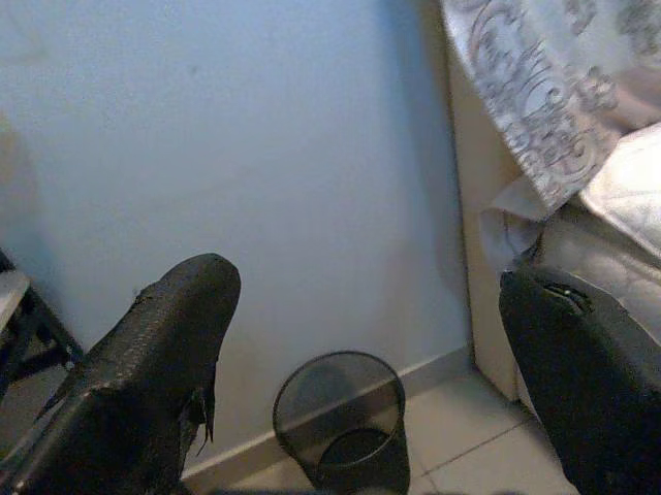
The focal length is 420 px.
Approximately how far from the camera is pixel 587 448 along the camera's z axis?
6.8 cm

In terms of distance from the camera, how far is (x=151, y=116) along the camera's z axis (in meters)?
0.564

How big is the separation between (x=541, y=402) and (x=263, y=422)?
34.08 inches

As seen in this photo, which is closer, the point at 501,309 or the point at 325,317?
the point at 501,309

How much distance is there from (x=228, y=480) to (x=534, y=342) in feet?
3.261

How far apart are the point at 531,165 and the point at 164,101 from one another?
1.610 ft

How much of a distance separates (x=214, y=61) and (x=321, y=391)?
64.8cm

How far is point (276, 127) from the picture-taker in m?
0.625

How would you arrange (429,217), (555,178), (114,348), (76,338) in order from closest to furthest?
(114,348), (555,178), (76,338), (429,217)

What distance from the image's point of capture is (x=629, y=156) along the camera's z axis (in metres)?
0.556

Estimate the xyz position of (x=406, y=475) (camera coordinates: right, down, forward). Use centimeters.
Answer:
(14.9, 46.4, 83.9)

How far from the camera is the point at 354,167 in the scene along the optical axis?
69.5 centimetres

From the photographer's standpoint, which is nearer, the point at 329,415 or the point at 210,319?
the point at 210,319

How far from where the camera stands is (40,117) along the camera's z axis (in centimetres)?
52.5

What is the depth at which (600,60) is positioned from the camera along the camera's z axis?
606 mm

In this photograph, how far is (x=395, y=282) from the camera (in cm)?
82.2

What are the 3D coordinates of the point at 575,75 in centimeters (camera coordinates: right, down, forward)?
(34.2, -24.1, 58.2)

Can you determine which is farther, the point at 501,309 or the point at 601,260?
the point at 601,260

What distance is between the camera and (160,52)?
0.536m

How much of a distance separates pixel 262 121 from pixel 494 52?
327mm

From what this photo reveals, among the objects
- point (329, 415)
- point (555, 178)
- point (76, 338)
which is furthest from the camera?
point (329, 415)

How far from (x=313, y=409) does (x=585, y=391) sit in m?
0.881

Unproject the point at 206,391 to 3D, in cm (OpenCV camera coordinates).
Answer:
(-2.4, 2.8, 8.0)
